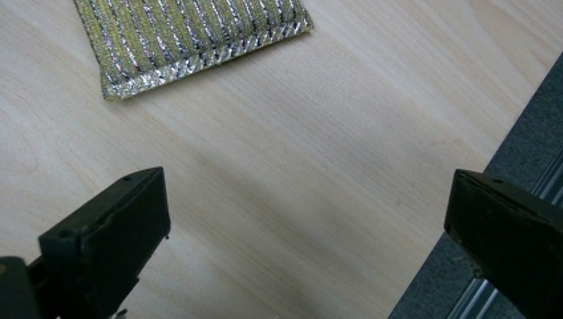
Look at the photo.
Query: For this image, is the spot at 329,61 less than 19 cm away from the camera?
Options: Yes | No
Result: Yes
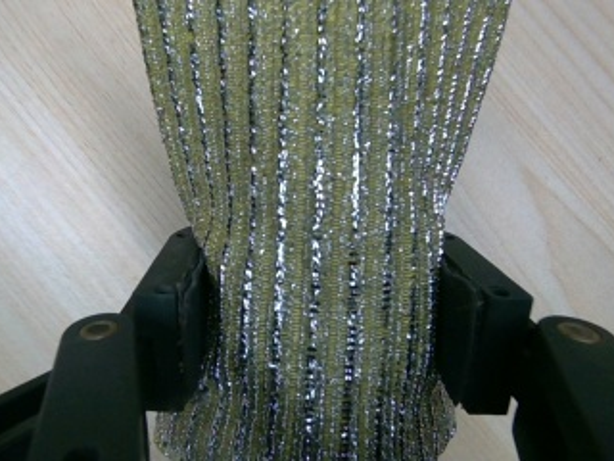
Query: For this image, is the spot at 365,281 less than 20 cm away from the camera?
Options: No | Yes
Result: Yes
